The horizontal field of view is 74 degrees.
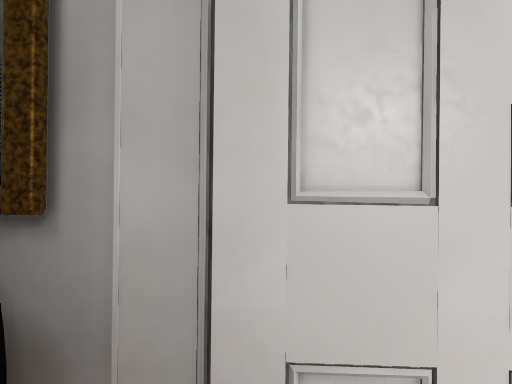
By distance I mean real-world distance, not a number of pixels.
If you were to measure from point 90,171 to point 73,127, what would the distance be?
0.408 feet

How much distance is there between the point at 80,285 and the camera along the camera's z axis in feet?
2.915

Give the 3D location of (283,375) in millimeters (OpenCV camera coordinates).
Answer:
(40, 267, 497)

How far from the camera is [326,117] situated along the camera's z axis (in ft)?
1.655

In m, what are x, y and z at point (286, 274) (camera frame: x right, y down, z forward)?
(0.044, 0.120, 0.498)

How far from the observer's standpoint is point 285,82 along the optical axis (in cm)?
49.8

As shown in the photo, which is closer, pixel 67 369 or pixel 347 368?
pixel 347 368

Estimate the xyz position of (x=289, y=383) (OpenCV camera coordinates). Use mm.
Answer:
(49, 280, 499)

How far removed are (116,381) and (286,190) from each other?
0.451 metres

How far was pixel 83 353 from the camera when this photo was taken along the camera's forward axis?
0.887 meters

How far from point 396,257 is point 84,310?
789 mm

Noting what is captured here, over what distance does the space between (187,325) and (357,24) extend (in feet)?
1.805

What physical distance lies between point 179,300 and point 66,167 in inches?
21.22

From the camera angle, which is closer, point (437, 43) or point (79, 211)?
point (437, 43)

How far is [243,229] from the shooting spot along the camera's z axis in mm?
501

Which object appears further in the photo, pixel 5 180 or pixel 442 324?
pixel 5 180

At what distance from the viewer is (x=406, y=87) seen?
0.499 meters

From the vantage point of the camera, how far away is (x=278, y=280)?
0.498 metres

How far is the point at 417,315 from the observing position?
48.9cm

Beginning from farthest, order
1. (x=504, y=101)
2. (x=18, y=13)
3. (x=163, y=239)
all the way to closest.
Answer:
(x=18, y=13)
(x=163, y=239)
(x=504, y=101)

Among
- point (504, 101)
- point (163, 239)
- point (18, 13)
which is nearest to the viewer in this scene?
point (504, 101)

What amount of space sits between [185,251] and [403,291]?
34.8cm

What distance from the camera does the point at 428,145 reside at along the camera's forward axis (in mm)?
488
